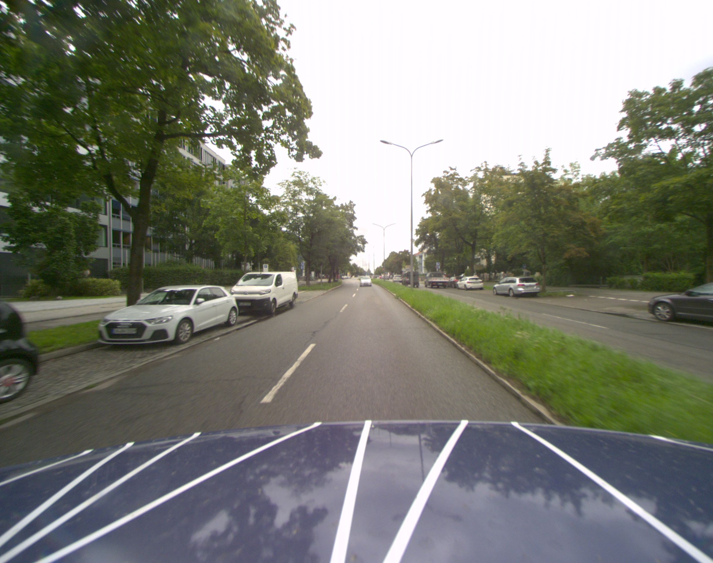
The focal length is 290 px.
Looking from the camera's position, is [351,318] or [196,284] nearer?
[351,318]

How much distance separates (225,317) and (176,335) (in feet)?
7.46

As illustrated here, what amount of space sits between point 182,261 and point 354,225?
25813 millimetres

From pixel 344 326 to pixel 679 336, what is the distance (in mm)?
9292

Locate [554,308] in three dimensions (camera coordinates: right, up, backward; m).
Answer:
(9.83, -1.34, -13.71)

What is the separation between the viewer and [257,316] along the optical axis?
12.9 metres

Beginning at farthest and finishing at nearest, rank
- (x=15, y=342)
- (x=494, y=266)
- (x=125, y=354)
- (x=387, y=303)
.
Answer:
(x=494, y=266), (x=387, y=303), (x=125, y=354), (x=15, y=342)

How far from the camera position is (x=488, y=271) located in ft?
178

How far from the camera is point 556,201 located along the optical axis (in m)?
19.2

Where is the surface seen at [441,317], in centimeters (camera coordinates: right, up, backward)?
(244, -103, -804)

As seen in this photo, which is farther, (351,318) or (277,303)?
(277,303)

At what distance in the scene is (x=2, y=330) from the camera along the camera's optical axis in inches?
155

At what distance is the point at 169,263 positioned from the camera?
3484 cm

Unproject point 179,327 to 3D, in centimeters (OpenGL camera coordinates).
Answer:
(-427, -111, -712)

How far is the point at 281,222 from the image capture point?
17075mm

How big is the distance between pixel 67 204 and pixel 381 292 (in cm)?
2376

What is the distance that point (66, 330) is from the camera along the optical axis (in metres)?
8.54

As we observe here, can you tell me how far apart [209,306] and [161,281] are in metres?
25.9

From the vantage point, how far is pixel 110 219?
30.6 m

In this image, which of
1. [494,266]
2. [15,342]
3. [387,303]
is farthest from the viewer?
[494,266]

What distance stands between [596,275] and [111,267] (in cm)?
4997

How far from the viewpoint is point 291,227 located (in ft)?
106

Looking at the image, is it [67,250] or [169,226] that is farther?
[169,226]
